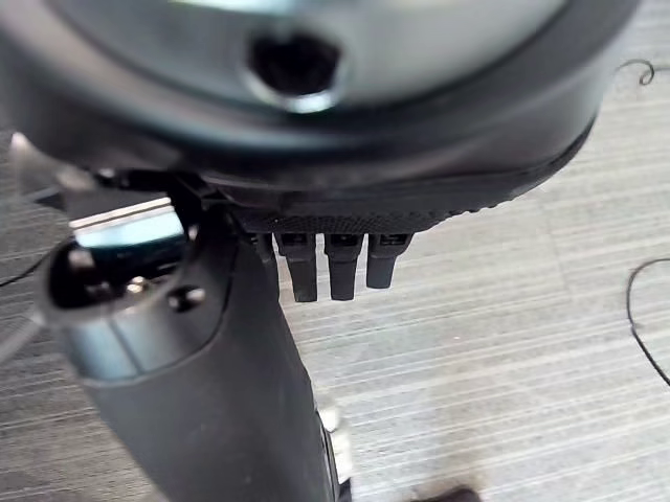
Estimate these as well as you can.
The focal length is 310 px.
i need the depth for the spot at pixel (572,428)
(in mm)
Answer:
552 millimetres
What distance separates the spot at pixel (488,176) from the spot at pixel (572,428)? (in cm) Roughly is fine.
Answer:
69 centimetres
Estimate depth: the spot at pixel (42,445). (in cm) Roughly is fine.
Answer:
52 centimetres
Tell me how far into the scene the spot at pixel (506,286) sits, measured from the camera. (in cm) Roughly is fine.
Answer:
59 centimetres
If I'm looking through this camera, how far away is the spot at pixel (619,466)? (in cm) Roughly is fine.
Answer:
55 centimetres
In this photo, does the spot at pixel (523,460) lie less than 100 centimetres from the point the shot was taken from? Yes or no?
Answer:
yes
